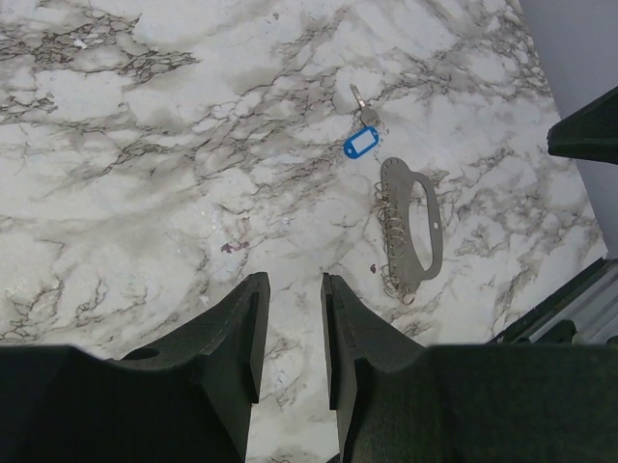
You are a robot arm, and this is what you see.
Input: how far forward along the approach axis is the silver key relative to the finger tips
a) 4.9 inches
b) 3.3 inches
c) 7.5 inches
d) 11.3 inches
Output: d
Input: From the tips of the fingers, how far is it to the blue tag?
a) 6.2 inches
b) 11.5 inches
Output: b
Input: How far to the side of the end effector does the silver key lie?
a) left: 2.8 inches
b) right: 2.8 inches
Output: b
